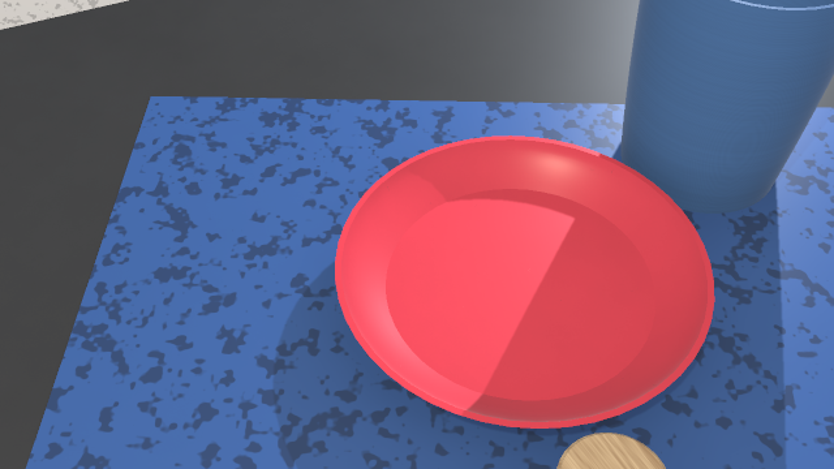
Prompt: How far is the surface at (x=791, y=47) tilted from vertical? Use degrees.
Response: approx. 1°

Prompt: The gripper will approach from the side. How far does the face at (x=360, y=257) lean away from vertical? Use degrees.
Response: approx. 51°

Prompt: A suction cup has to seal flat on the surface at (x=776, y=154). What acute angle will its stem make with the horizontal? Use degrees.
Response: approx. 5°

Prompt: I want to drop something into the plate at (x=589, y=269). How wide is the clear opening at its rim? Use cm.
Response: approx. 15.6 centimeters

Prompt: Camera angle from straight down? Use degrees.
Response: approx. 42°

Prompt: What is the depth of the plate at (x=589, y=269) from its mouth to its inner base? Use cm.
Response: approx. 1.5 centimeters

